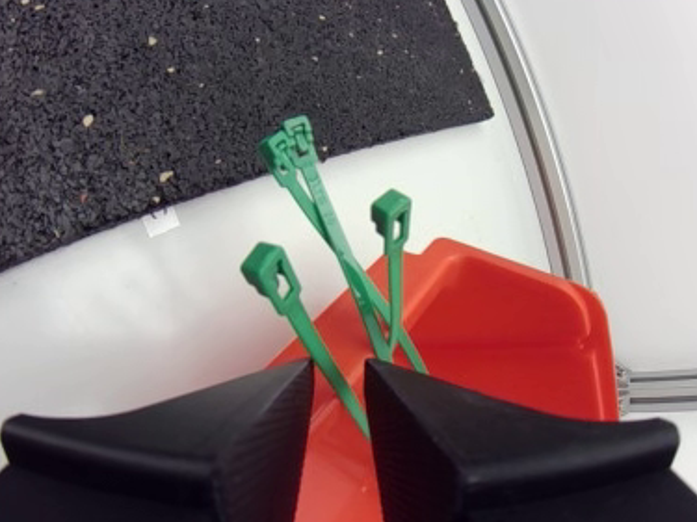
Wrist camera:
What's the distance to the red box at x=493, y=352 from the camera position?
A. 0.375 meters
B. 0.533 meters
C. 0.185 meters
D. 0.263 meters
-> C. 0.185 meters
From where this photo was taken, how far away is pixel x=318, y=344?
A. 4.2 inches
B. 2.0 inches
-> A. 4.2 inches
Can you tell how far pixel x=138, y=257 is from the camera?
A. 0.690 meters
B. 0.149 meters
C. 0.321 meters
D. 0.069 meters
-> B. 0.149 meters
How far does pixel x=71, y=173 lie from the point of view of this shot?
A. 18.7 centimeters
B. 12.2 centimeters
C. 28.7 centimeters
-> B. 12.2 centimeters
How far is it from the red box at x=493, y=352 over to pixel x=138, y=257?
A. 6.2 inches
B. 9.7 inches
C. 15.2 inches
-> A. 6.2 inches
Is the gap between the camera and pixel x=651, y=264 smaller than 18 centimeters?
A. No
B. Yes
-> A. No
